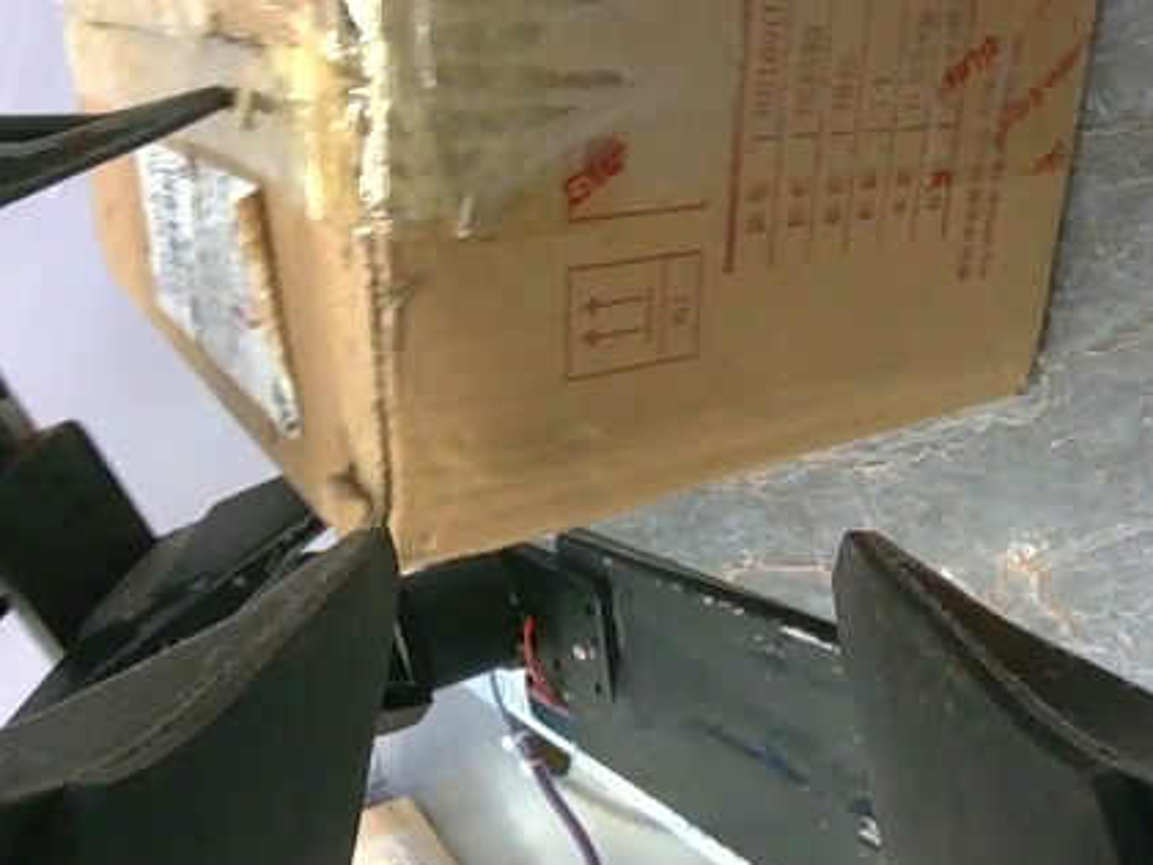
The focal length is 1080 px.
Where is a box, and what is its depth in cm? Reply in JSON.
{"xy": [594, 204], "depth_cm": 18.4}
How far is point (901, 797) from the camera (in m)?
0.116
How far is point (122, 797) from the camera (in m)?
0.069
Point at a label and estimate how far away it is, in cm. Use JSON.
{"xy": [210, 259], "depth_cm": 26.1}
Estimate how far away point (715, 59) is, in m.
0.190
